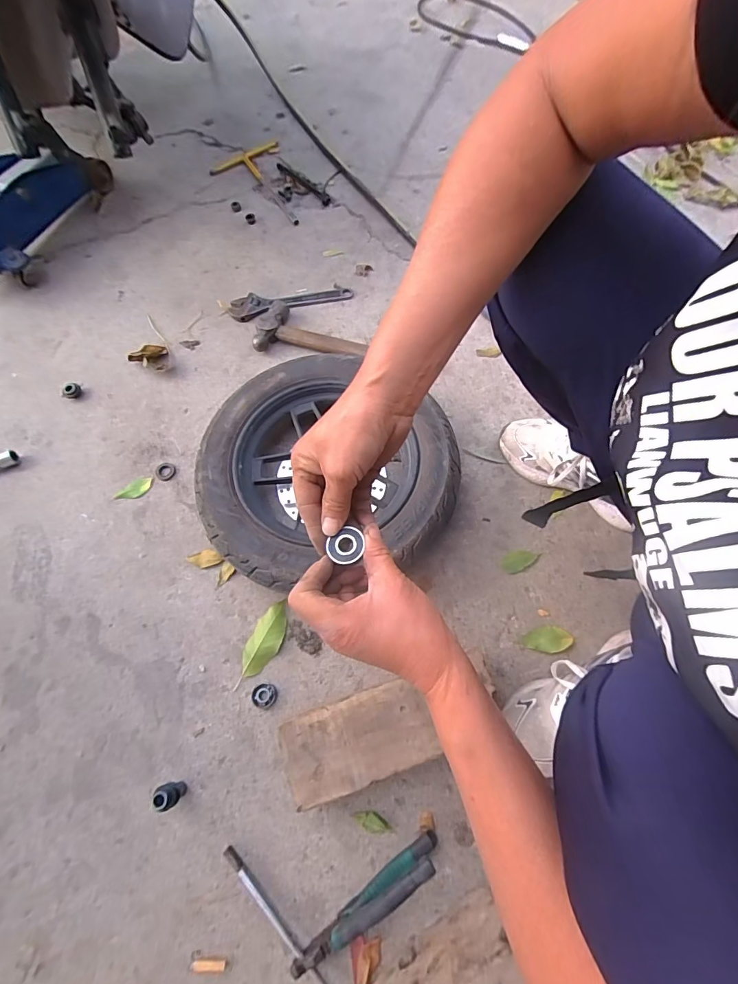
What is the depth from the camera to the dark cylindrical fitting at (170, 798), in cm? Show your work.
Opposite edges: (152, 806), (186, 783)
True span across the view: about 5.0 cm
Span in pixels = sqrt((186 - 152)^2 + (806 - 783)^2) = 41 px
Focal length: about 410 px
Depth = focal length * true span / span in pixels = 410 * 5.0 / 41 = 50.0 cm
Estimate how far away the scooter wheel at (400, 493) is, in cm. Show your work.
Opposite edges: (195, 473), (461, 473)
True span across the view: about 41.1 cm
Span in pixels = 461 - 195 = 266 px
Depth = focal length * true span / span in pixels = 410 * 41.1 / 266 = 63.3 cm
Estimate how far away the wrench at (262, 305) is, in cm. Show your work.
Opposite edges: (228, 313), (346, 287)
True span across the view: about 23.7 cm
Span in pixels = sqrt((346 - 228)^2 + (313 - 287)^2) = 121 px
Depth = focal length * true span / span in pixels = 410 * 23.7 / 121 = 80.3 cm
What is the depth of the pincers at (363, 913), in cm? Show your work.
Opposite edges: (292, 976), (437, 843)
True span across the view: about 21.1 cm
Span in pixels = sqrt((437 - 292)^2 + (976 - 843)^2) = 197 px
Depth = focal length * true span / span in pixels = 410 * 21.1 / 197 = 43.9 cm
